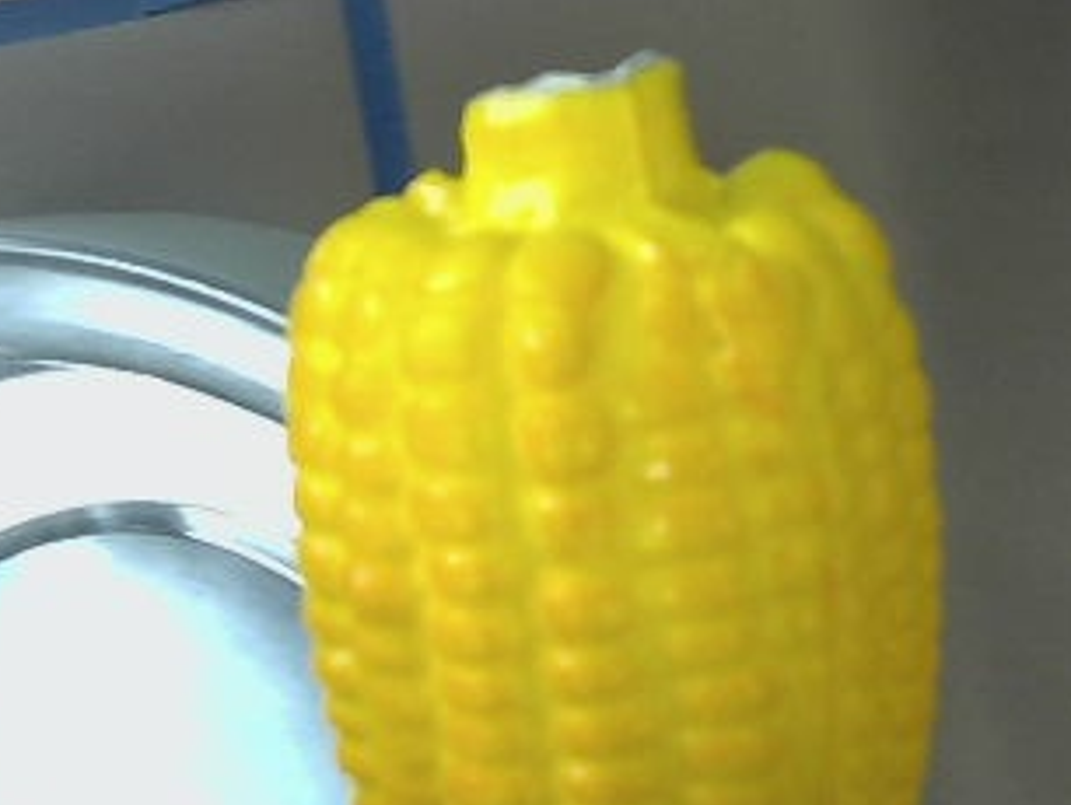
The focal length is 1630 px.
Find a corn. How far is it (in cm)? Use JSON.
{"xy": [610, 414], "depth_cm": 10.6}
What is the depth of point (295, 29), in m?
0.364
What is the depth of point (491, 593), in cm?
10.9
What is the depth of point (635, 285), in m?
0.110
